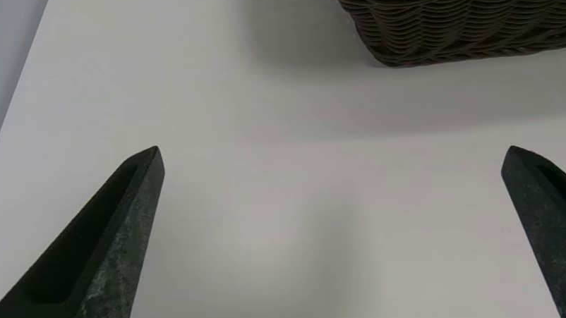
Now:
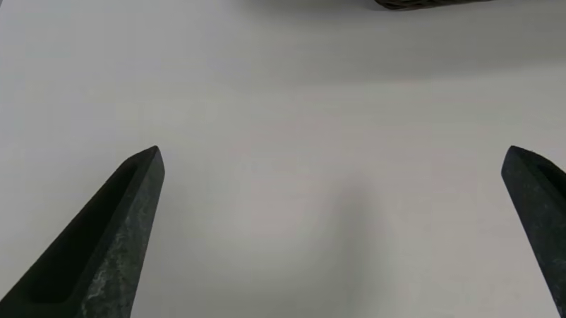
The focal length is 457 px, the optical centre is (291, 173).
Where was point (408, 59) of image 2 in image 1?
[407, 114]
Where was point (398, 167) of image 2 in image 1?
[400, 218]
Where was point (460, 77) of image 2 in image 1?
[456, 132]
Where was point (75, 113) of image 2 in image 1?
[93, 165]
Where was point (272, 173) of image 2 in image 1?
[280, 224]
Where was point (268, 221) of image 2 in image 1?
[277, 270]
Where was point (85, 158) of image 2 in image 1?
hidden
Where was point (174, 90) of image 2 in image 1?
[187, 143]
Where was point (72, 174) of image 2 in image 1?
hidden
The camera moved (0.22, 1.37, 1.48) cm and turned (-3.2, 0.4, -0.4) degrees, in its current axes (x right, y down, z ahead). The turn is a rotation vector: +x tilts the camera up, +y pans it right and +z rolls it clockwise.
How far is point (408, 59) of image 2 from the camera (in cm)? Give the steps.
Match in image 1: (407, 114)
Lens distortion: small
Corrected for the turn = (407, 114) rotated by (3.2, -0.4, 0.4) degrees = (405, 89)
Shift in y = 89 - 59 = 30 px
Pixels from centre = 89 - 173 = -84 px
Depth = (focal length × move down - pixels from centre × move ahead) / shift = (457 × 1.37 - (-84) × 1.48) / 30 = (626.09 - (-124.32)) / 30 = 750.41 / 30 = 25.0 cm
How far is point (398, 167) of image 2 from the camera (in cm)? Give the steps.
Match in image 1: (400, 218)
Lens distortion: small
Corrected for the turn = (400, 218) rotated by (3.2, -0.4, 0.4) degrees = (396, 193)
Shift in y = 193 - 167 = 26 px
Pixels from centre = 193 - 173 = 20 px
Depth = (focal length × move down - pixels from centre × move ahead) / shift = (457 × 1.37 - 20 × 1.48) / 26 = (626.09 - 29.6) / 26 = 596.49 / 26 = 22.9 cm
